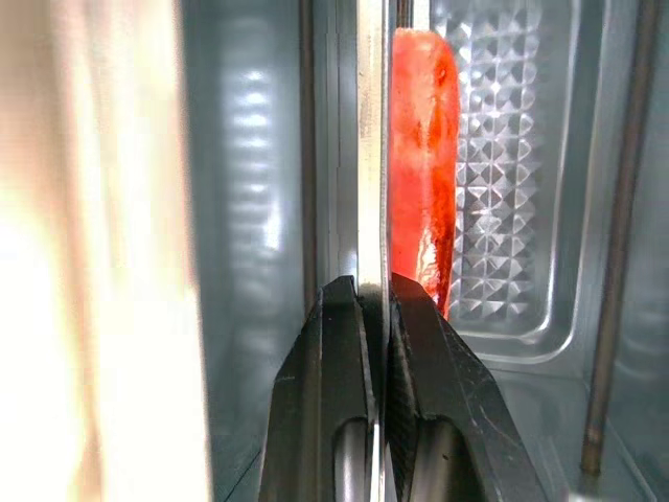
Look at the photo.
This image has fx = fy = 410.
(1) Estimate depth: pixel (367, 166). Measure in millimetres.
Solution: 74 millimetres
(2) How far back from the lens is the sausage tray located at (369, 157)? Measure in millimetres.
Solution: 73 millimetres
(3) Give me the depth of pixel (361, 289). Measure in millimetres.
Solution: 76 millimetres
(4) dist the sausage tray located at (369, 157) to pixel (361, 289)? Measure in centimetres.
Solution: 2.4 centimetres
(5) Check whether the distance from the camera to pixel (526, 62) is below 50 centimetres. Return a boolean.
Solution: true
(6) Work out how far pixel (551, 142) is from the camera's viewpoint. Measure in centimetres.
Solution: 29.4 centimetres
